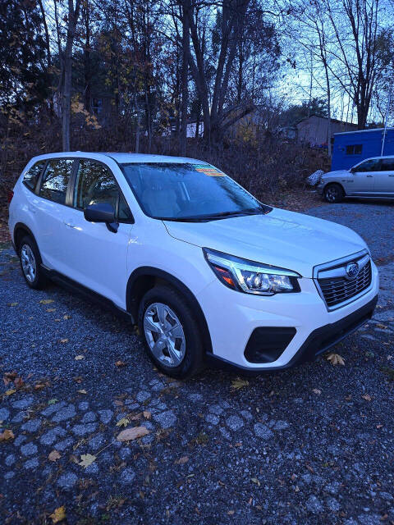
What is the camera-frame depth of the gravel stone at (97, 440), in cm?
227.9
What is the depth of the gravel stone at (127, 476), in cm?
202.9
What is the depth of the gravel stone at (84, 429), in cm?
237.9
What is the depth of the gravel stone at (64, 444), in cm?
225.6
